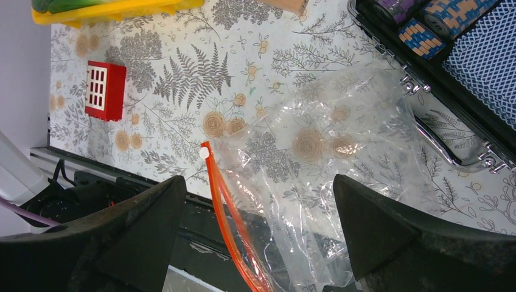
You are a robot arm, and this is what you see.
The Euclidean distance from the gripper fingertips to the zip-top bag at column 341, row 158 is 190 mm.
